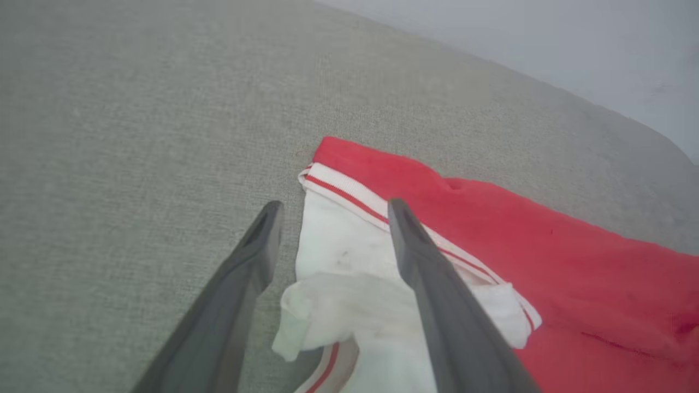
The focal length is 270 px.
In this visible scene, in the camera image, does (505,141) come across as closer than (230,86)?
No

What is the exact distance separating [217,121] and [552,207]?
0.293 m

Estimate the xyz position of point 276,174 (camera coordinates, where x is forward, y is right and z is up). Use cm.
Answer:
(18.2, -4.9, 0.8)

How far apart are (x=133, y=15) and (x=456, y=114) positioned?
1.031 feet

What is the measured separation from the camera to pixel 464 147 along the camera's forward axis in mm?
249

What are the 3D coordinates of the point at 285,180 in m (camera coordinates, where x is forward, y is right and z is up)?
(0.181, -0.042, 0.005)

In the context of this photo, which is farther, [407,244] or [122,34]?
[122,34]

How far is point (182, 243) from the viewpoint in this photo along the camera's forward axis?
0.480 ft

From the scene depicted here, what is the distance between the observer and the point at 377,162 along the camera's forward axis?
194 mm

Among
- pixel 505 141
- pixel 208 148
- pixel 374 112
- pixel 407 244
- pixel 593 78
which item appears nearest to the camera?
pixel 407 244

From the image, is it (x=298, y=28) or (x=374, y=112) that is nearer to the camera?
(x=374, y=112)

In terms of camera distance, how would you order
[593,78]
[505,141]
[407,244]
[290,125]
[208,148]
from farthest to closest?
[593,78] → [505,141] → [290,125] → [208,148] → [407,244]

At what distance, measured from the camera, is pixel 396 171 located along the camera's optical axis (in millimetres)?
194

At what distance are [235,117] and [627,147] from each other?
19.94 inches

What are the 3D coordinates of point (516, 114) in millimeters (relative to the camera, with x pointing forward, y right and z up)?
(308, 196, 84)

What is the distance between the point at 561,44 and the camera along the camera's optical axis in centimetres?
52.3

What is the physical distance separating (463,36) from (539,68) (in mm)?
198

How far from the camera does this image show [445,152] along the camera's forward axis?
0.781 ft

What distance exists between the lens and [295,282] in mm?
158

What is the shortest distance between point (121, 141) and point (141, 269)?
8.6 centimetres

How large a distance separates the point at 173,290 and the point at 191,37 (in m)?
0.212

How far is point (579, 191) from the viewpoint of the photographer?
0.872 ft

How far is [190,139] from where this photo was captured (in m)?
0.178
